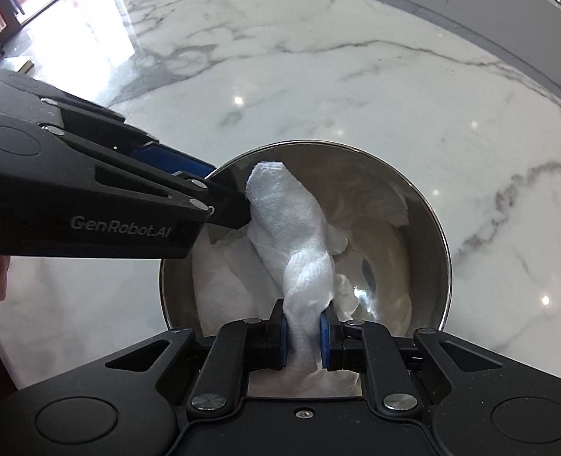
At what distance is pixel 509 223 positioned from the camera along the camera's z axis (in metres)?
0.21

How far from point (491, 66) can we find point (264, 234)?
0.35m

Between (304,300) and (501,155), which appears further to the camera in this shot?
(501,155)

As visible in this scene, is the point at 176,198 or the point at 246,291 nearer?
the point at 176,198

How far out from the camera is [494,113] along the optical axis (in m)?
0.26

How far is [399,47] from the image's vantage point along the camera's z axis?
0.30 m

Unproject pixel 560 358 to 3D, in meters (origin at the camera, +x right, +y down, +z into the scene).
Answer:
(0.207, 0.099, 0.161)

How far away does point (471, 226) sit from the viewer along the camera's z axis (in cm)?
21.1

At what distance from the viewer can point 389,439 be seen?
0.04 metres

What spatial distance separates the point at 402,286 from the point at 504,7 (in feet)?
4.22

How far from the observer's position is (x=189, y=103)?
0.28 m

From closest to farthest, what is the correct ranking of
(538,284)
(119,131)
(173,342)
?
(173,342) < (119,131) < (538,284)

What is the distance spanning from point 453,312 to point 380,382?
6.19 inches

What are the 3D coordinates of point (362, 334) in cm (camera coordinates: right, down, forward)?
(2.4, 3.3, 9.4)

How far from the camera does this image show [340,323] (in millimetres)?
107

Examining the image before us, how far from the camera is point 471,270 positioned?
0.20m

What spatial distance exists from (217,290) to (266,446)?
0.11m

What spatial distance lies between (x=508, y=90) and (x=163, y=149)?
0.35 m

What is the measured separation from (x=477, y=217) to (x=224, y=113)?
22.4 cm

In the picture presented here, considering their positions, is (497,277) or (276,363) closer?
(276,363)

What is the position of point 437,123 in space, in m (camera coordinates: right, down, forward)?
(0.136, -0.093, 0.252)

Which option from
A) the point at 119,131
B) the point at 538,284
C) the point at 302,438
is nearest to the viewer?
the point at 302,438

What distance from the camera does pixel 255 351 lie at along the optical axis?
9.2cm
